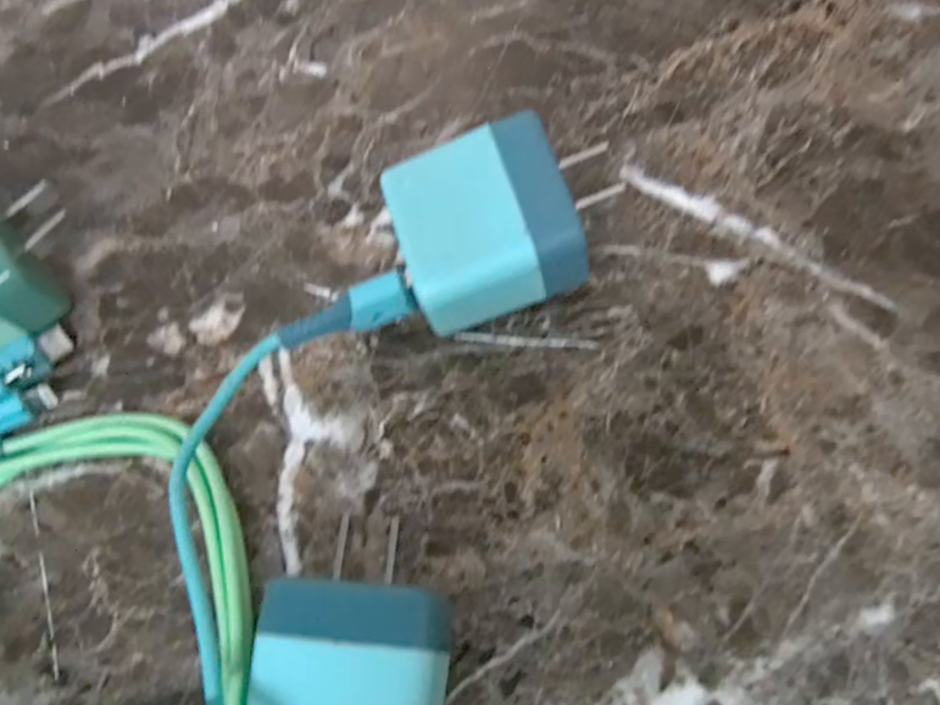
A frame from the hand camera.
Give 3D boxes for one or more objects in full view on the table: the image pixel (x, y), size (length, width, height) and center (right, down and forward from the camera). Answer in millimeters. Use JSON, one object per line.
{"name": "blue charger adapter", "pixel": [487, 223], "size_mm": [44, 42, 27], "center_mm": [5, -26, 223]}

